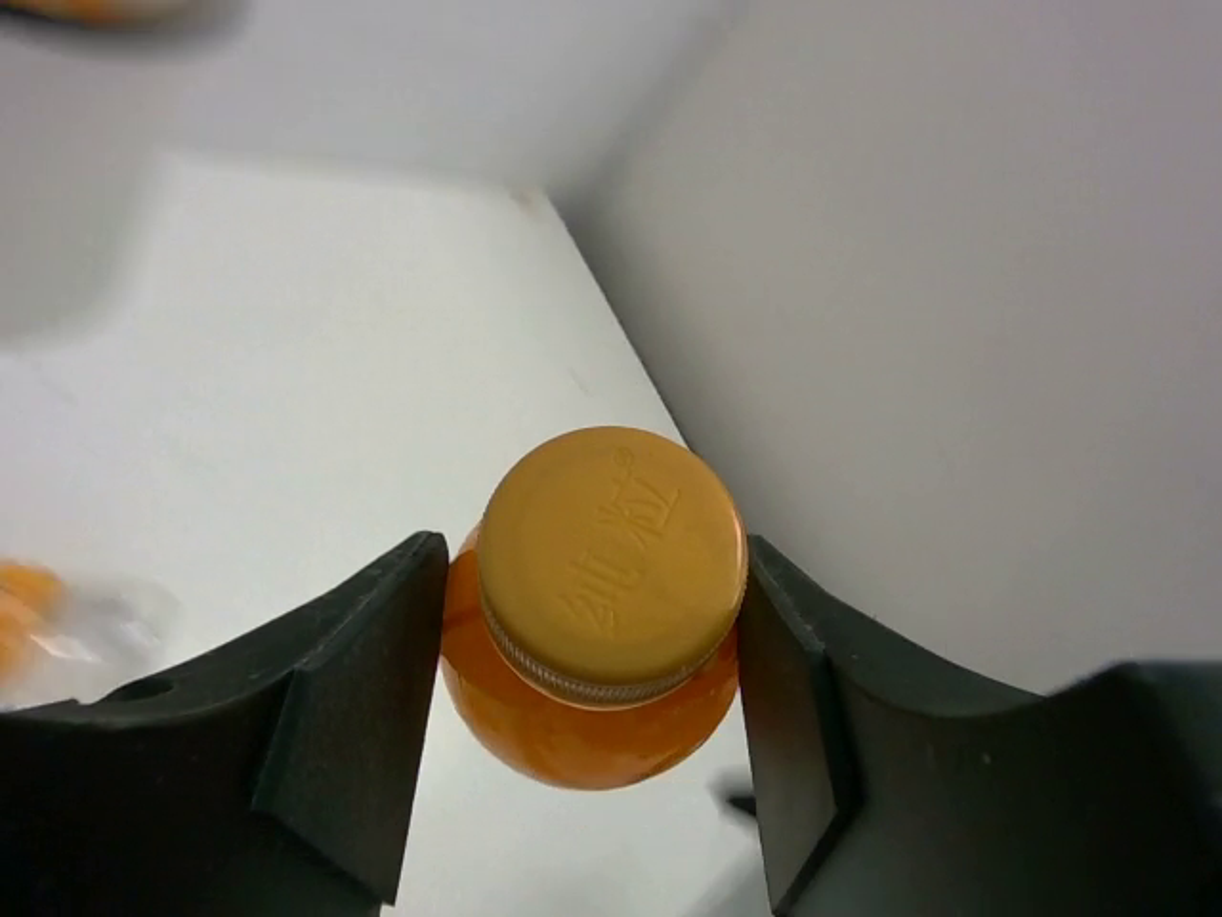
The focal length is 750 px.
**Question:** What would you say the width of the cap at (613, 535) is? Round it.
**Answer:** 4cm, roughly.

